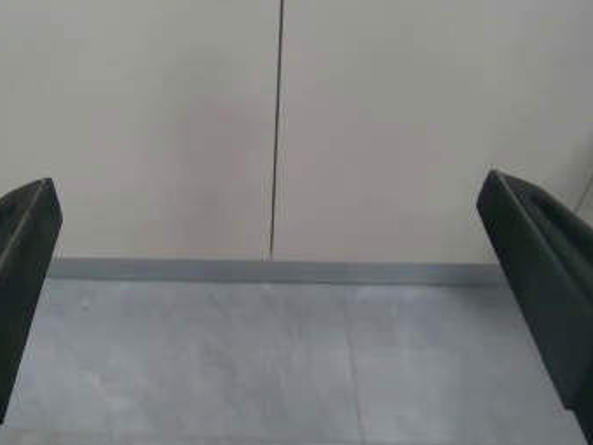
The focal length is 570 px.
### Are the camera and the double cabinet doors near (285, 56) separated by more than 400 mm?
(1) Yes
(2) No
1

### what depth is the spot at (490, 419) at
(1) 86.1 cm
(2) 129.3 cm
1

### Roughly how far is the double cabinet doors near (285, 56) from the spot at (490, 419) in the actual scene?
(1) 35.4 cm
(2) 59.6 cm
2

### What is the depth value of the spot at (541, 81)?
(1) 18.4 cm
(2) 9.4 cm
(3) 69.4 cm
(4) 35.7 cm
3

